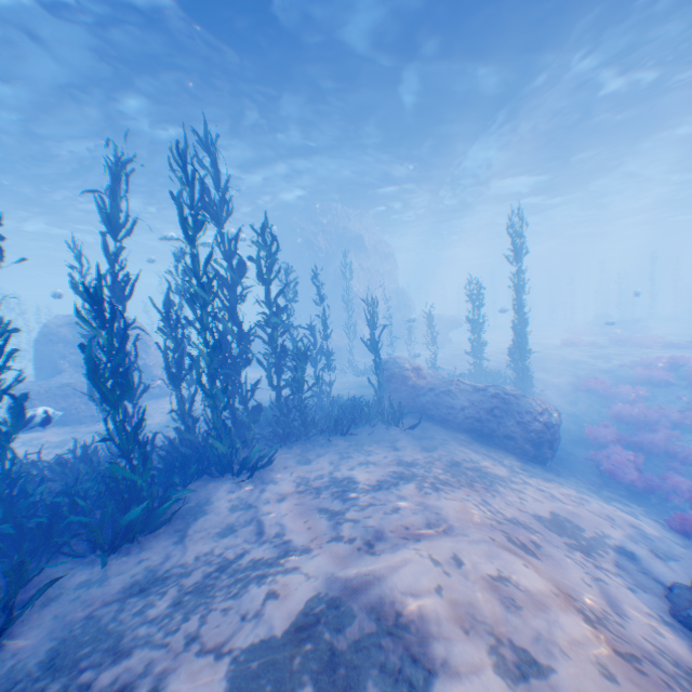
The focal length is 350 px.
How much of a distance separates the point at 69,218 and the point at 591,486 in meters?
35.8

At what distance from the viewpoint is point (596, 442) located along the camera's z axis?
12.2m

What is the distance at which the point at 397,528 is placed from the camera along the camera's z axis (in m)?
4.42

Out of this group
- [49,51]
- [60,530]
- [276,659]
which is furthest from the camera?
[49,51]

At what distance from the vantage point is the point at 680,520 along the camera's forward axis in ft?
26.3

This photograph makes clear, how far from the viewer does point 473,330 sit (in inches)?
691

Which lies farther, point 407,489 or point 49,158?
point 49,158

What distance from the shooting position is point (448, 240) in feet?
156

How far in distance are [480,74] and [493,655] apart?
17.9 metres

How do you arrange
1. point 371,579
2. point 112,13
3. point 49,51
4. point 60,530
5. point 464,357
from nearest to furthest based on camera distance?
1. point 371,579
2. point 60,530
3. point 112,13
4. point 49,51
5. point 464,357

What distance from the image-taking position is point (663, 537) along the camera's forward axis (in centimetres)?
696

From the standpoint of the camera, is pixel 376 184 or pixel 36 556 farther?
pixel 376 184

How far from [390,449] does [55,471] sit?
7.88m

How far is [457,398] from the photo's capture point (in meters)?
11.7

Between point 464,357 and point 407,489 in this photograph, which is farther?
point 464,357

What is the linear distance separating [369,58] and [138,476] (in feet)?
49.1

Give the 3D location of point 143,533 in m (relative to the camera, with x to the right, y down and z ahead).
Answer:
(-3.58, 3.31, 6.10)

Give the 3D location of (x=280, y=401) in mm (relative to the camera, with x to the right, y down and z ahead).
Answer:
(-1920, 1635, 10156)

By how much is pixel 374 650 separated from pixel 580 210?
149 ft

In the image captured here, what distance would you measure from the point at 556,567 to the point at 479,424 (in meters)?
6.87

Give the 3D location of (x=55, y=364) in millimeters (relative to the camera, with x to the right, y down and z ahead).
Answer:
(-13543, 883, 16141)

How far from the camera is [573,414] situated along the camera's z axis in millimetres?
14867

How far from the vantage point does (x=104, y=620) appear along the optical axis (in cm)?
405
